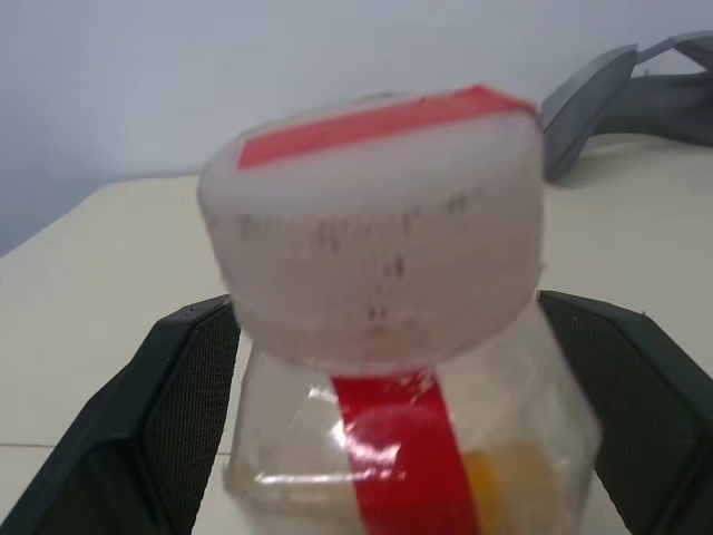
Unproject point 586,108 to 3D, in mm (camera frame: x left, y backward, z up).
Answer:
(-194, -364, 136)

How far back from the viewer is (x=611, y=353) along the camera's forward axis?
7.5 centimetres

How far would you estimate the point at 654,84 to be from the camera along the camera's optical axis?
0.393m

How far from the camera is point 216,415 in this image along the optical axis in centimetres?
7.8

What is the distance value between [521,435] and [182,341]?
0.058 metres

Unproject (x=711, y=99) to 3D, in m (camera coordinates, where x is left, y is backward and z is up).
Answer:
(-0.314, -0.382, 0.151)

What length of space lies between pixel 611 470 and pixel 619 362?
0.063 ft

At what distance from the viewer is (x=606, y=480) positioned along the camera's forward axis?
0.076 metres

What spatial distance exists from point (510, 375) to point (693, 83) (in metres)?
0.442

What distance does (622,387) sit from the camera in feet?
0.235

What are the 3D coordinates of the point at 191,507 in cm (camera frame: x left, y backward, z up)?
(2.6, -7.0, -3.8)

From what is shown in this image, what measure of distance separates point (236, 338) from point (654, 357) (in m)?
0.075

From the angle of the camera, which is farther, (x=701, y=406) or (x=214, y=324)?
(x=214, y=324)

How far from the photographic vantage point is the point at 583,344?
0.273 feet

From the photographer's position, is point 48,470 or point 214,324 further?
point 214,324

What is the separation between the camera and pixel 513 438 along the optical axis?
0.240 feet

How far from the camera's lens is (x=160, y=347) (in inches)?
2.72

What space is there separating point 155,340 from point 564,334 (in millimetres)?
77

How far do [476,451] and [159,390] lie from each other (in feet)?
0.164

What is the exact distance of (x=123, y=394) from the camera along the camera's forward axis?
6.1 centimetres
